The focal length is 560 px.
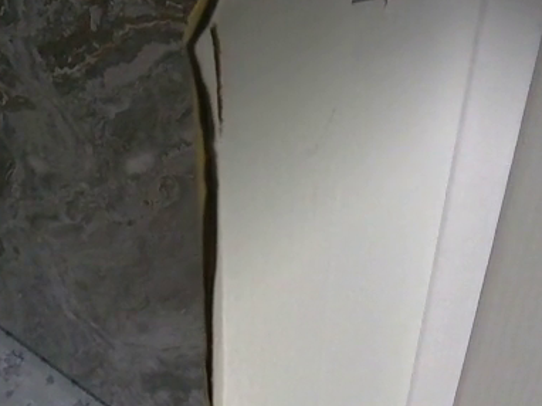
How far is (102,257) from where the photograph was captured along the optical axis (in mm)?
467

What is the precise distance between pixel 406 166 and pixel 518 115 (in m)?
0.05

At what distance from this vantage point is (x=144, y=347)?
534 mm

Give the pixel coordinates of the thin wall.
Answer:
(213, 269)

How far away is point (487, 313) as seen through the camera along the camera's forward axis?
0.24 meters

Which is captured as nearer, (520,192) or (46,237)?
(520,192)

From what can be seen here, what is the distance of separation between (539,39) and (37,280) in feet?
1.67

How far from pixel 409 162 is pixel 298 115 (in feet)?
0.17

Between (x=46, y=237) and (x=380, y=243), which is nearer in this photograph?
(x=380, y=243)

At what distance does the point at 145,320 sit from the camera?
49.8 centimetres

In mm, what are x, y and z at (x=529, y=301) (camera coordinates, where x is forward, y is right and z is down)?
(230, 103, 40)

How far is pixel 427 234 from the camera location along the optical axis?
0.657 feet

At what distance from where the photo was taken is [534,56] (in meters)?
0.20

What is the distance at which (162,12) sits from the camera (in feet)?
0.96

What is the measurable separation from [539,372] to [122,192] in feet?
0.94

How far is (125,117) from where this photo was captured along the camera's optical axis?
1.153 feet

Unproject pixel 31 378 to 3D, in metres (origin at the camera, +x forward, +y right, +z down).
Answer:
(0.700, -0.322, 0.236)

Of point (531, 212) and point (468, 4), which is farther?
point (531, 212)
